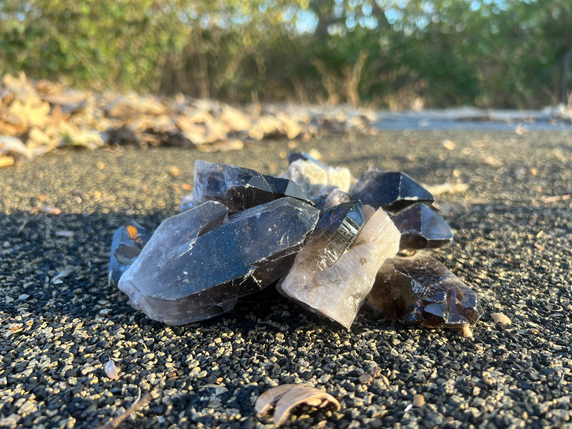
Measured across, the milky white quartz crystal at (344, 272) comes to 3 cm.
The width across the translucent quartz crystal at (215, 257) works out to 4 cm.
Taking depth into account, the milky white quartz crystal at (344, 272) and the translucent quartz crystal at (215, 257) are 5 cm apart.
